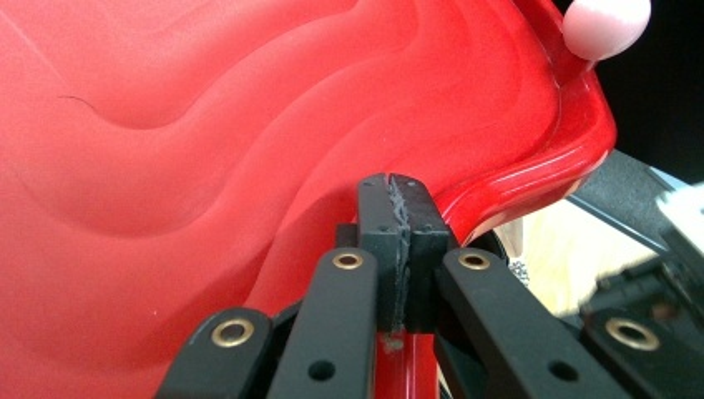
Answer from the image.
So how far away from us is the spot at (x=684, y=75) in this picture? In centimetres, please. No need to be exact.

63 centimetres.

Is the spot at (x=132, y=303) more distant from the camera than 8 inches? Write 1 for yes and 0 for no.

0

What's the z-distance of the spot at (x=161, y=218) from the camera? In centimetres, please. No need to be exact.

12 centimetres.

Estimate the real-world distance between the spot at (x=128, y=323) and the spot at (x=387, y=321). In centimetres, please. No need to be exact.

8 centimetres.

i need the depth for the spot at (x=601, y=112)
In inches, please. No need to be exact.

6 inches.

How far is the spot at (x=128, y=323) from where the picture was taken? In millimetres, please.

110 millimetres.

